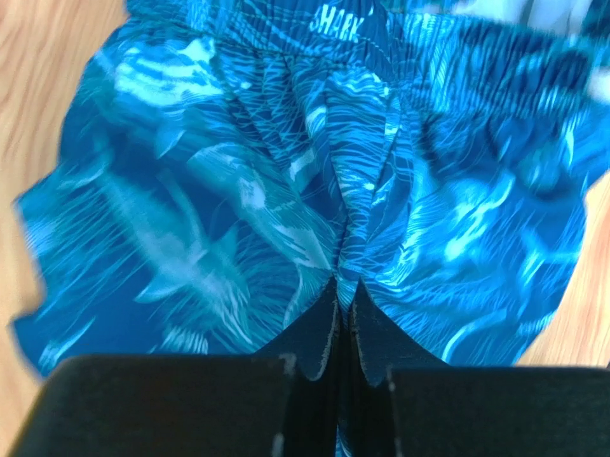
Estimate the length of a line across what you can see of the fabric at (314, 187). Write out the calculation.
Real size ≈ 28.4 cm
Edge pixels: (34, 187), (588, 187)
Apparent size = 588 − 34 = 554 px
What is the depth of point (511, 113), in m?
0.20
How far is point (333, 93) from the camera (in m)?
0.19
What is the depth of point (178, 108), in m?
0.19
